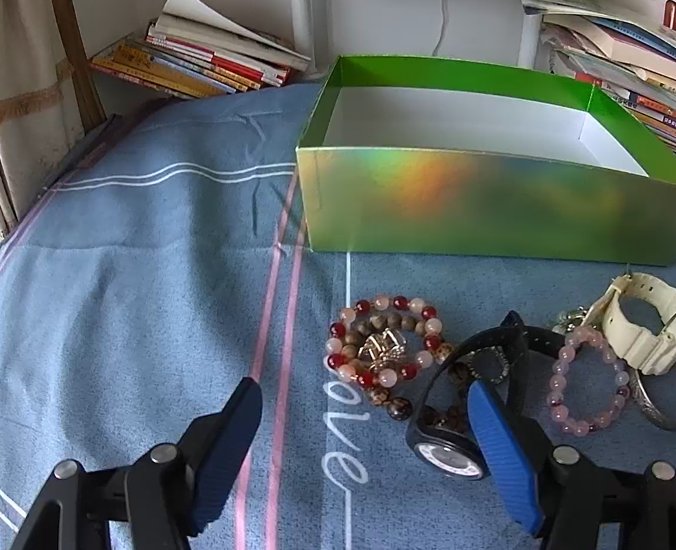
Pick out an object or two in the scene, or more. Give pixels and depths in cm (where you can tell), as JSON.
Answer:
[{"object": "curtain", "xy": [9, 61]}, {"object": "pink bead bracelet", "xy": [557, 386]}, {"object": "silver bangle", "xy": [669, 422]}, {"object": "black watch", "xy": [448, 454], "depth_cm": 11.4}, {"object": "empty green box", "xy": [504, 209], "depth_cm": 18.3}, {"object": "white watch", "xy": [652, 327]}]

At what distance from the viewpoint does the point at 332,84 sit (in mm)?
264

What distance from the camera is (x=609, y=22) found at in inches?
9.43

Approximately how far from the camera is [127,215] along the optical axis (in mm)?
279

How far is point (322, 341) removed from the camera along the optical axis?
18.4cm

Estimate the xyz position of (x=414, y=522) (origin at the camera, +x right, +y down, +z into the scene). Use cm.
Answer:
(2.9, 9.8, 11.8)

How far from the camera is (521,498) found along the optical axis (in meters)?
0.058

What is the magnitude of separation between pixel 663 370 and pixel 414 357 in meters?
0.137

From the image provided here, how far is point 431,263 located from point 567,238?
89 mm

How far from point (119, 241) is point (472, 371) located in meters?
0.268

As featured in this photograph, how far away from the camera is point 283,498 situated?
0.421ft

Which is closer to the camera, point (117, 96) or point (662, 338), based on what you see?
point (662, 338)

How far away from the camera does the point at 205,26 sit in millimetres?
360

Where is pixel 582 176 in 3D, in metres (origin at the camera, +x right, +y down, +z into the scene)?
(0.129, -0.054, 0.157)

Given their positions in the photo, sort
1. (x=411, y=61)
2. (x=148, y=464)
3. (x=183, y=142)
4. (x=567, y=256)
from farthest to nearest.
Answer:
(x=183, y=142) → (x=411, y=61) → (x=567, y=256) → (x=148, y=464)

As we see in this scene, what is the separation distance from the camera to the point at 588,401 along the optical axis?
143mm

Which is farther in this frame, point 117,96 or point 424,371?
point 117,96

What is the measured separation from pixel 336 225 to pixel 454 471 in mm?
142
